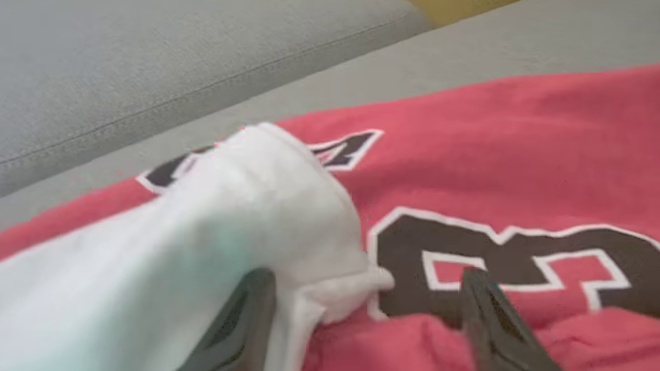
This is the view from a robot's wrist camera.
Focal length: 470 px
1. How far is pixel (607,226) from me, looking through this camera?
around 5.2 inches
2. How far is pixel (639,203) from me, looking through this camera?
around 5.7 inches
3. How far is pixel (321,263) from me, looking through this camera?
around 4.2 inches
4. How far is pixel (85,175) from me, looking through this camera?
around 10.1 inches
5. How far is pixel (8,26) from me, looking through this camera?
around 23.9 inches
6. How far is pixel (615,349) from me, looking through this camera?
around 3.5 inches
